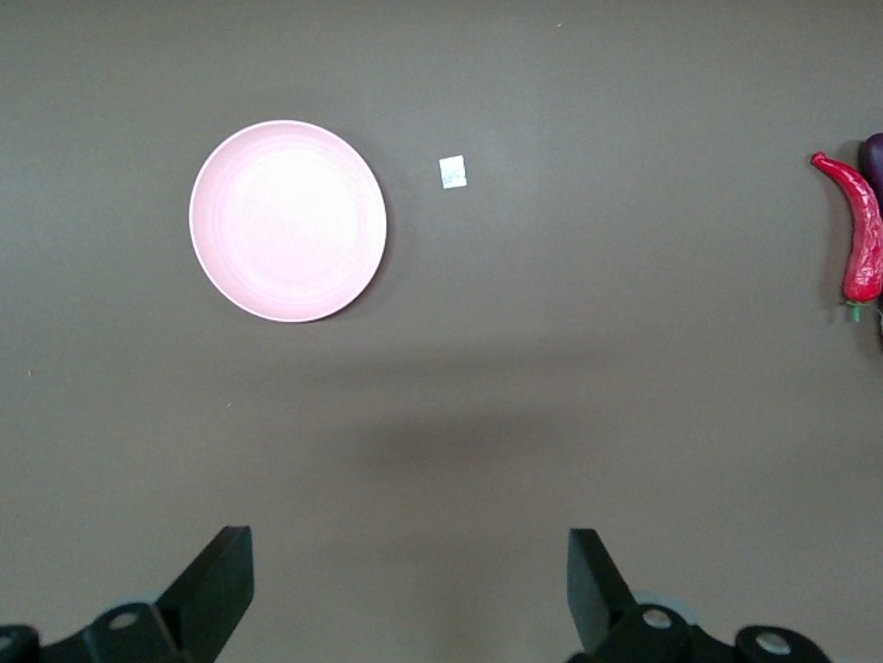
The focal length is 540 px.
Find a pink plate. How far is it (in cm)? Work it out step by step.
Pixel: (287, 221)
Edge pixels: (288, 120), (288, 322)
Apparent span = 322 − 120 = 202 px
Actual span ≈ 19.9 cm
Depth = focal length × actual span / apparent span = 540 × 19.9 / 202 = 53.2 cm
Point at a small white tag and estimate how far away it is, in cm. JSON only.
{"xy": [454, 171], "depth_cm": 54.7}
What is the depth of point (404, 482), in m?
0.602
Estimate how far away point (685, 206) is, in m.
0.550
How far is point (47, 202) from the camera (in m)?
0.556
